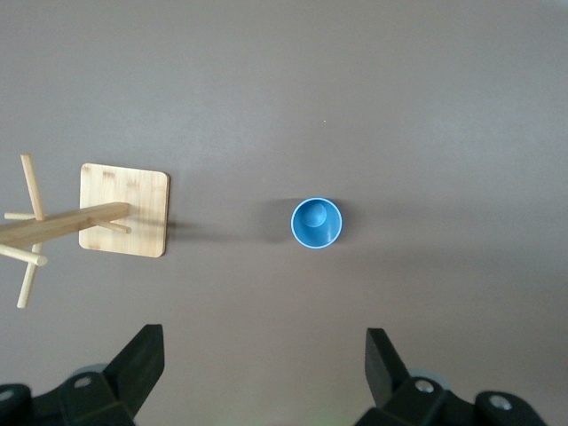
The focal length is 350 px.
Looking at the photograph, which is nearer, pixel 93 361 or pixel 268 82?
pixel 268 82

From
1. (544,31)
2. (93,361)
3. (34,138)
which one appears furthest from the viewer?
(93,361)

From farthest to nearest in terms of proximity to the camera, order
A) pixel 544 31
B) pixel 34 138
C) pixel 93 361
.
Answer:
pixel 93 361, pixel 34 138, pixel 544 31

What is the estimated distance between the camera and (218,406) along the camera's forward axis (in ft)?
2.296

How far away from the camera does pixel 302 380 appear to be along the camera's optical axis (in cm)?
68.6

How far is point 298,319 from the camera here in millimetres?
668

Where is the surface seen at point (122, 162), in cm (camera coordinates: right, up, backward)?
(-30.3, 10.0, -63.3)

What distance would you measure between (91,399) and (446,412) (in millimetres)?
103

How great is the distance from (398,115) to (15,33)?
693 millimetres

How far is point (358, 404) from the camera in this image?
0.690 m

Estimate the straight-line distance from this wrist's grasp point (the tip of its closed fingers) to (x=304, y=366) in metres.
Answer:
0.570

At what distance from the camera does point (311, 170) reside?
24.68 inches

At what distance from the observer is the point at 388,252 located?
645mm

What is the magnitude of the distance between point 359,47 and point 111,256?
59.7cm

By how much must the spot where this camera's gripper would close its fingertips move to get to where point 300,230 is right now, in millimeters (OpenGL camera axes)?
(34, 39, -436)

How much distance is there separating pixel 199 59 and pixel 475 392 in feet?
2.709

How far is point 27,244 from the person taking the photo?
379 mm

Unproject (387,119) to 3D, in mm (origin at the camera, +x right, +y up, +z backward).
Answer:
(179, 173, -610)

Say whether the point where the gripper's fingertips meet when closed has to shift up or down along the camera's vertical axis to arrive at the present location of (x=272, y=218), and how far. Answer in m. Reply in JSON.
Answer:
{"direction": "up", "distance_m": 0.059}

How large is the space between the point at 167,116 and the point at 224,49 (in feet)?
0.512

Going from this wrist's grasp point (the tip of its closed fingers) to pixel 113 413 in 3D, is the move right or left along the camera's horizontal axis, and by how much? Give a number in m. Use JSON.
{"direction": "left", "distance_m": 0.034}

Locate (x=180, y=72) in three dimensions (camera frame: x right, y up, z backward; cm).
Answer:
(-18.8, 25.7, -60.7)

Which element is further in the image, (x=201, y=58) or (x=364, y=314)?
(x=364, y=314)

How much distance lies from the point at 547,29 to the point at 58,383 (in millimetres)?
1134

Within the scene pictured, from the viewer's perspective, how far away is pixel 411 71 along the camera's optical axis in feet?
1.961

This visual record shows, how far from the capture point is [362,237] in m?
0.642
